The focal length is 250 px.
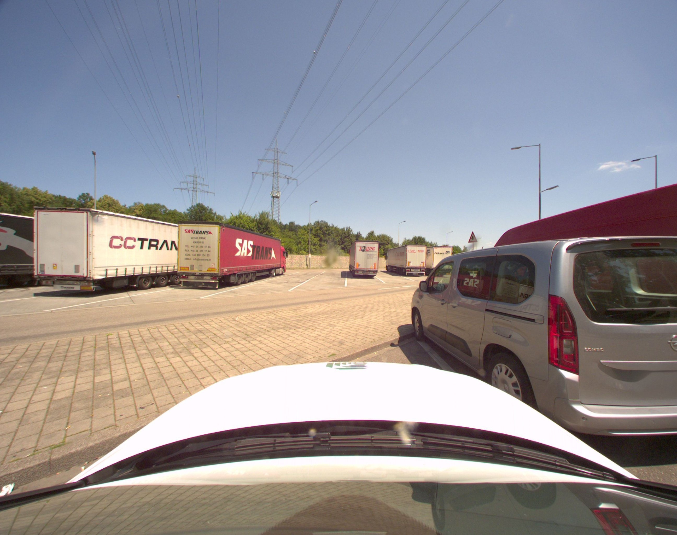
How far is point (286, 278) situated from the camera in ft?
84.1

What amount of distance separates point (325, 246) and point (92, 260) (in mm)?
43607

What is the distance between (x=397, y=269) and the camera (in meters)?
38.0

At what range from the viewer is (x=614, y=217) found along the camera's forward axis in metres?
3.81

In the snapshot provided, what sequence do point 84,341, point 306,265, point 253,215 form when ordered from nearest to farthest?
1. point 84,341
2. point 253,215
3. point 306,265

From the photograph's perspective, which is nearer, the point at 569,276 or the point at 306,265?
the point at 569,276

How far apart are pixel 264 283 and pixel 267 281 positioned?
149cm

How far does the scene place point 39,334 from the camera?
5548 millimetres

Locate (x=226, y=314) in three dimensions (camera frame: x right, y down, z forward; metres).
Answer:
(-3.55, 1.47, 7.72)

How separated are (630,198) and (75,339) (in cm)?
941

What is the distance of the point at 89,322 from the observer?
6.89 meters

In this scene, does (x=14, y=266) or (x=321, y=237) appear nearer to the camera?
(x=14, y=266)

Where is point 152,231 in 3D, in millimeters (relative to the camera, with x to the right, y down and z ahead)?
(-11254, -2033, 14915)

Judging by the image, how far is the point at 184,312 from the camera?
820cm

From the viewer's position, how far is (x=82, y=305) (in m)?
10.1

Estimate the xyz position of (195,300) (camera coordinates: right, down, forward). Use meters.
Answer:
(-6.86, 1.55, 11.73)

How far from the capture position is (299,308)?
26.7ft

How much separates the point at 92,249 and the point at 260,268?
11.3 metres

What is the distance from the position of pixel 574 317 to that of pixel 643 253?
85 cm

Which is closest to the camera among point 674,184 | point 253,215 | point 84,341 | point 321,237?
point 674,184

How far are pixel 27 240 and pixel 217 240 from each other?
33.8ft

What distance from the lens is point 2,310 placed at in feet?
29.0
